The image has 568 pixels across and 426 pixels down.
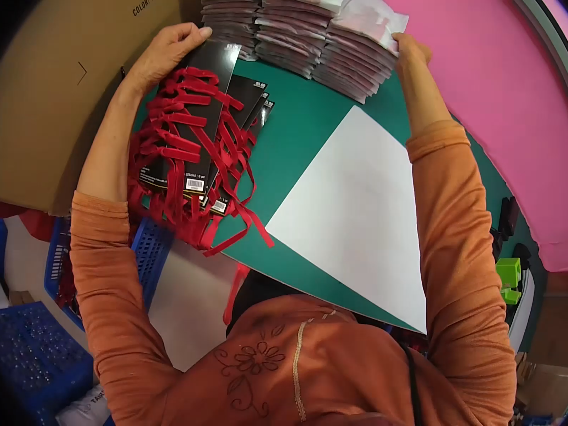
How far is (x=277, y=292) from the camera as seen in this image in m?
0.477

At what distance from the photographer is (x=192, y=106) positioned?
0.230 metres

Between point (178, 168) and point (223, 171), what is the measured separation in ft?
0.197

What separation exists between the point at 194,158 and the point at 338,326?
0.290 metres

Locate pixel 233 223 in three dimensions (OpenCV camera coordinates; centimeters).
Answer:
(-7.7, 1.5, 32.6)

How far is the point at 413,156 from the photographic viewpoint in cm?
22.0

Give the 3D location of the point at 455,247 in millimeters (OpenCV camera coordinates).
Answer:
(156, 32, 152)

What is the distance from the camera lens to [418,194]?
0.216 m

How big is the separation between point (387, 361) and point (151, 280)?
105.9 centimetres

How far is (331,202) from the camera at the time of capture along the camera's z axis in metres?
0.351

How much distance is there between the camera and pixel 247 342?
229mm

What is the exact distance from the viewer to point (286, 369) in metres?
0.188

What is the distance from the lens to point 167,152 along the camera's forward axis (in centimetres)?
22.6

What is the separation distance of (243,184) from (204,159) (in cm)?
9.8

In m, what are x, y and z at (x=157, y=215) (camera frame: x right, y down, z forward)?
(-0.197, 0.003, 0.297)

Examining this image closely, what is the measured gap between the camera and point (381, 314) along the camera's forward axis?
351 millimetres

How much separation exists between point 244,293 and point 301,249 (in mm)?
250
